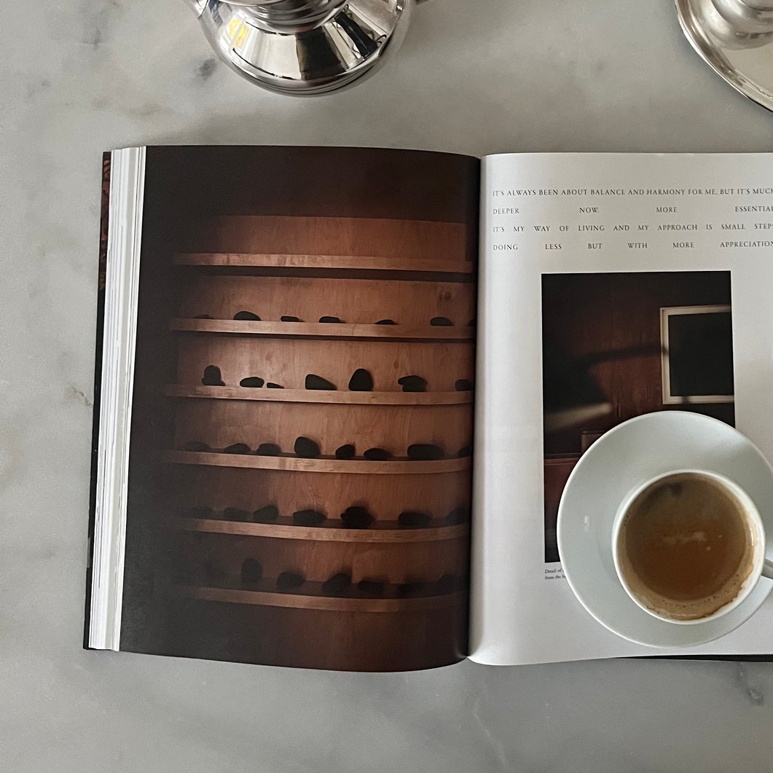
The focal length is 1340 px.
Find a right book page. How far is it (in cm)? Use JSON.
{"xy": [632, 349], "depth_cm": 82.0}
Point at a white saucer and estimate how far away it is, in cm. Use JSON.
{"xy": [632, 468], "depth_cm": 79.8}
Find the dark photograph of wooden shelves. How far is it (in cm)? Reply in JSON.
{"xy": [304, 406], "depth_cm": 80.4}
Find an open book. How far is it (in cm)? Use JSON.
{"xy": [441, 390], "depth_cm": 80.7}
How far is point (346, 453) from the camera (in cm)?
80.0
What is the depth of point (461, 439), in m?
0.81
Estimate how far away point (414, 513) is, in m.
0.80
